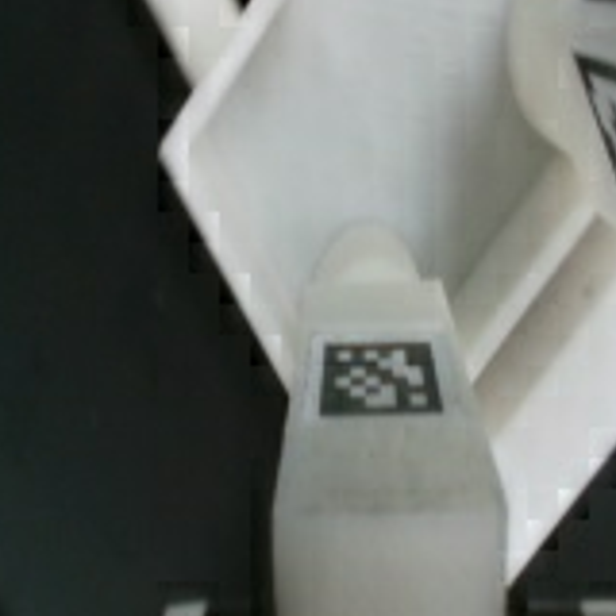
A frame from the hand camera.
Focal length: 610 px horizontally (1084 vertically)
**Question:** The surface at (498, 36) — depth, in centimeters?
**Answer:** It's 15.7 cm away.

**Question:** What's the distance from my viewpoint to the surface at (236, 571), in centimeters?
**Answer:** Close to 18.6 cm.

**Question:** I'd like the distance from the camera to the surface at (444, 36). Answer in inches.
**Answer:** About 6.2 in.

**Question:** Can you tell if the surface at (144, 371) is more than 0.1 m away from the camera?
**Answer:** Yes.

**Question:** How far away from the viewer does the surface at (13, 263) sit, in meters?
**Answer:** 0.172 m.

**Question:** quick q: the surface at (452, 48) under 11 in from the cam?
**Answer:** Yes.

